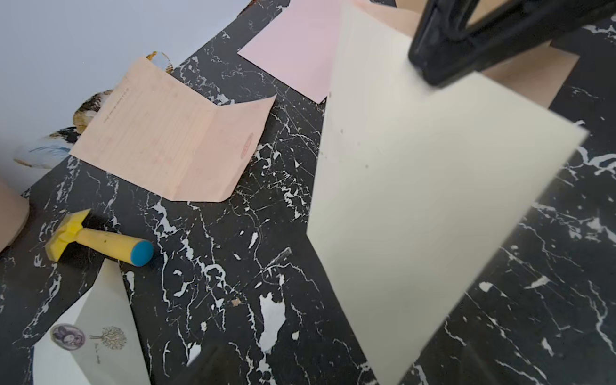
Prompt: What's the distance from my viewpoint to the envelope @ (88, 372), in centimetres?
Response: About 26.0cm from the camera.

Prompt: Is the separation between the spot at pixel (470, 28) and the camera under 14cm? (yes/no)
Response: yes

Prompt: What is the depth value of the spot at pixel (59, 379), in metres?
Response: Depth: 0.268m.

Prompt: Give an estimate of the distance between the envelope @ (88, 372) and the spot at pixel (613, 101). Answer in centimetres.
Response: Looks like 43.5cm.

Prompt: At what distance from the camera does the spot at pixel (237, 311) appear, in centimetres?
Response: It's roughly 27.6cm from the lens.

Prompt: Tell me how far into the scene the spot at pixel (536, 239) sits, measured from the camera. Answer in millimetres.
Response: Roughly 192mm.

